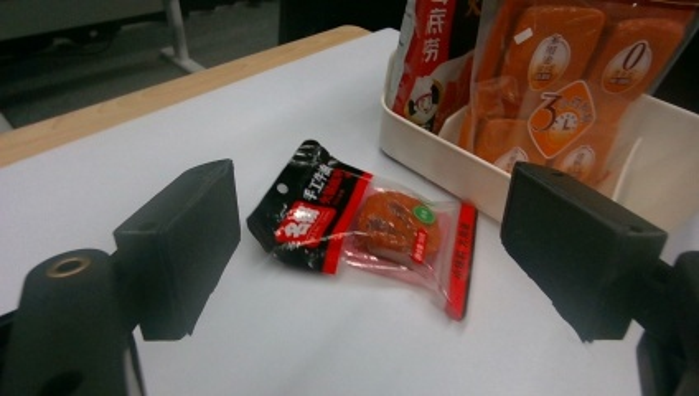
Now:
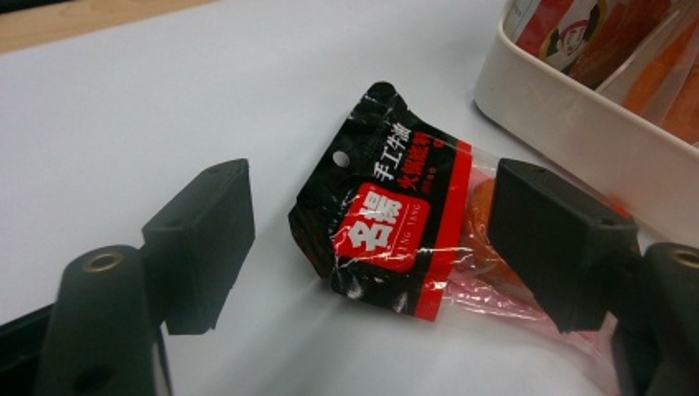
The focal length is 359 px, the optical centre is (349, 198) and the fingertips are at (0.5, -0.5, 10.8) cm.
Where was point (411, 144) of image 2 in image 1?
[331, 176]
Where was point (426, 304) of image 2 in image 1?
[328, 264]
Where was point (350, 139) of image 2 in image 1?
[289, 176]
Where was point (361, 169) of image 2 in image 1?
[296, 193]
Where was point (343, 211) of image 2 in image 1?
[281, 218]
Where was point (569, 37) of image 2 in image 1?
[422, 103]
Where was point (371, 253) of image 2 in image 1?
[296, 239]
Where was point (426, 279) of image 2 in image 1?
[327, 251]
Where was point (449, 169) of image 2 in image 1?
[351, 190]
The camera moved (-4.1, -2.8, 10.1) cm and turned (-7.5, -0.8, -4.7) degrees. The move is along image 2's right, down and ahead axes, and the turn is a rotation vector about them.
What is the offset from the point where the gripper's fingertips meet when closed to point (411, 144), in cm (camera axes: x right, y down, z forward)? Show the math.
Match in image 1: (331, 176)
Lens distortion: small
Corrected for the turn = (331, 176) rotated by (7.5, 0.8, 4.7) degrees = (340, 127)
Shift in x = 340 - 411 = -71 px
Pixels from centre = 340 - 349 = -9 px
Depth = (focal length * move right - pixels from centre * move ahead) / shift = (359 * (-4.1) - (-9) * 10.1) / (-71) = (-1471.9 - (-90.9)) / (-71) = -1381 / (-71) = 19.5 cm
Right of the camera = (x - centre x) * depth / focal length = (411 - 349) * 19.5 / 359 = 3.4 cm
Down from the camera = (y - centre y) * depth / focal length = (144 - 198) * 19.5 / 359 = -2.9 cm
Offset = (right, down, depth) - fingertips = (3.4, -2.9, 19.5) - (0.5, -0.5, 10.8) = (2.9, -2.4, 8.7) cm
Between the fingers? no
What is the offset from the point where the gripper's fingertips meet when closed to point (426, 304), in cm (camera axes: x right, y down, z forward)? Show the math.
Match in image 1: (328, 264)
Lens distortion: small
Corrected for the turn = (328, 264) rotated by (7.5, 0.8, 4.7) degrees = (330, 215)
Shift in x = 330 - 426 = -96 px
Pixels from centre = 330 - 349 = -19 px
Depth = (focal length * move right - pixels from centre * move ahead) / shift = (359 * (-4.1) - (-19) * 10.1) / (-96) = (-1471.9 - (-191.9)) / (-96) = -1280 / (-96) = 13.3 cm
Right of the camera = (x - centre x) * depth / focal length = (426 - 349) * 13.3 / 359 = 2.9 cm
Down from the camera = (y - centre y) * depth / focal length = (304 - 198) * 13.3 / 359 = 3.9 cm
Offset = (right, down, depth) - fingertips = (2.9, 3.9, 13.3) - (0.5, -0.5, 10.8) = (2.4, 4.4, 2.5) cm
Between the fingers? no
